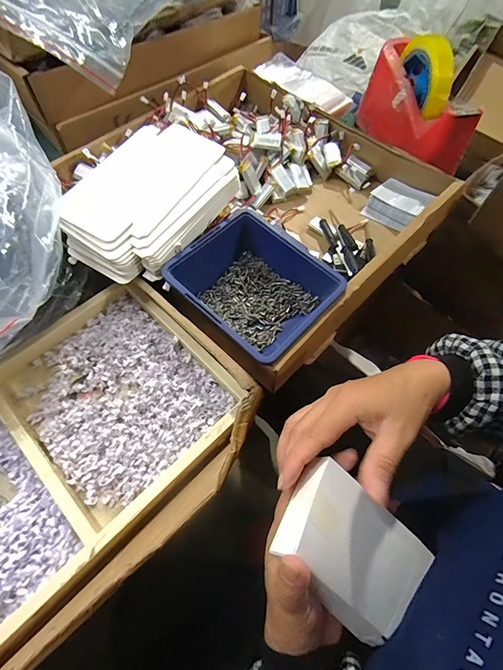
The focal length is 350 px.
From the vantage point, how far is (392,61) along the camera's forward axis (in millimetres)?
469

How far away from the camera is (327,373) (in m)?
0.84

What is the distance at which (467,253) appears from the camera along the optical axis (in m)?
0.76

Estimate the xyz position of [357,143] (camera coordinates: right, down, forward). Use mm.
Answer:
(142, -255, 462)

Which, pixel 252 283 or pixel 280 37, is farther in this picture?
pixel 280 37

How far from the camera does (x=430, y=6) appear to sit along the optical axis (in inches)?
49.91

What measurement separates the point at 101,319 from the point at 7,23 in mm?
324

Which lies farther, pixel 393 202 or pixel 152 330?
pixel 393 202

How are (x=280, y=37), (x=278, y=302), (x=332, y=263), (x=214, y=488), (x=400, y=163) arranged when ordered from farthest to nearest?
(x=280, y=37) > (x=400, y=163) > (x=332, y=263) > (x=278, y=302) > (x=214, y=488)

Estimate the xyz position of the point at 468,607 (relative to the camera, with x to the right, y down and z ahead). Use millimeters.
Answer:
(127, 159, 203)

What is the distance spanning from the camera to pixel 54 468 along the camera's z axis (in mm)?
282

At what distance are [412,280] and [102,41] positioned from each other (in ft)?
2.50

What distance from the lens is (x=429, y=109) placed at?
43.9 centimetres

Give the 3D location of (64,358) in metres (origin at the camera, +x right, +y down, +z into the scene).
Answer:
(-0.183, 0.023, 0.339)

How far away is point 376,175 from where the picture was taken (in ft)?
1.57

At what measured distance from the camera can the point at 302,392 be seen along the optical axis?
0.86 meters

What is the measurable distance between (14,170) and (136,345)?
6.80 inches

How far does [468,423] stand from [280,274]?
0.22m

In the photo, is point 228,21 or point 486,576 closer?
point 486,576

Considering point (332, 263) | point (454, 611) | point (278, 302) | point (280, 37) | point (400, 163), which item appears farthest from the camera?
point (280, 37)

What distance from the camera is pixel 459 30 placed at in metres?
1.14

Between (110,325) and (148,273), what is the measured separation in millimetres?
68

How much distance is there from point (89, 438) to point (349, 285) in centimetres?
27.3
